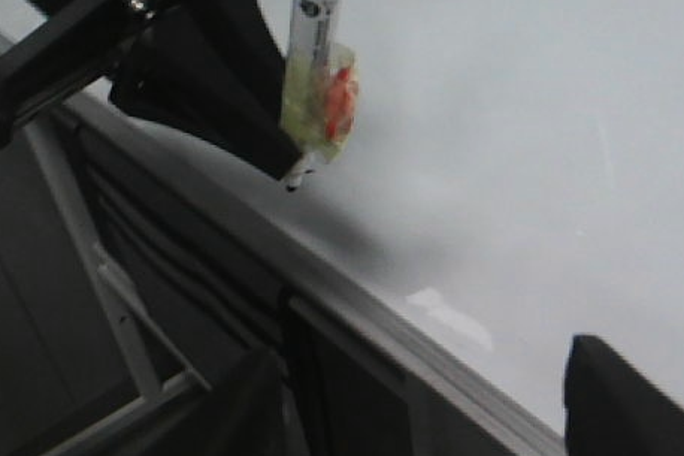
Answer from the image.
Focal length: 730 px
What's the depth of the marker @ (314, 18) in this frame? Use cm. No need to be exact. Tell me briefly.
The camera is 24 centimetres from the marker @ (314, 18).
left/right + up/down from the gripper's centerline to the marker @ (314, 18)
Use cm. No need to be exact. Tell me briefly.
4 centimetres left and 4 centimetres up should do it.
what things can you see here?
a black gripper, a marker-like pen with yellow and red wrapping, a big white board-like surface and a metal frame.
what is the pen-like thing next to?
it's next to the black gripper part, in front of the white surface.
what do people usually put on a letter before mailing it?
a postage stamp
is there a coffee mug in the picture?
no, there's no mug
